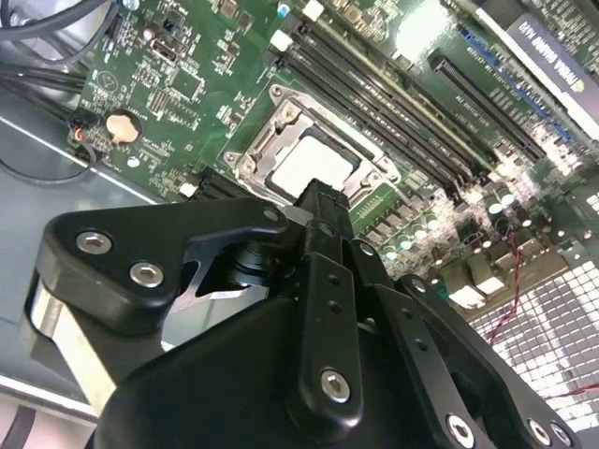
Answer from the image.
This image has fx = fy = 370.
point (280, 102) distance from lens:
22.2 centimeters
3D distance between point (332, 77) and the cpu seen at (314, 163):
5.5 centimeters
the cpu seen at (314, 163) camera depth:
23.9 centimeters
point (96, 79) camera range:
22.4 centimeters
viewer distance to point (391, 212):
26.4 centimeters
